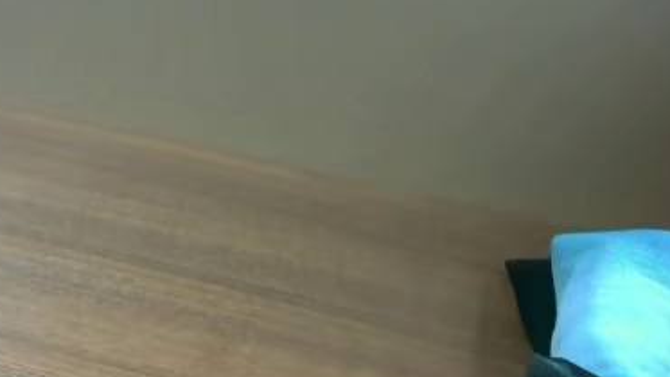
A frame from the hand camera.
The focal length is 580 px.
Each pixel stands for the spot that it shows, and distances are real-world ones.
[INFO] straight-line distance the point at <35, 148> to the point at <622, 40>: 56.5 centimetres
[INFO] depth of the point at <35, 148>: 53.8 centimetres
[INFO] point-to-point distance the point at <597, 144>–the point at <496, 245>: 15.1 centimetres
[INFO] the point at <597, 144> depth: 61.8 centimetres
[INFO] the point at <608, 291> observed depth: 37.2 centimetres
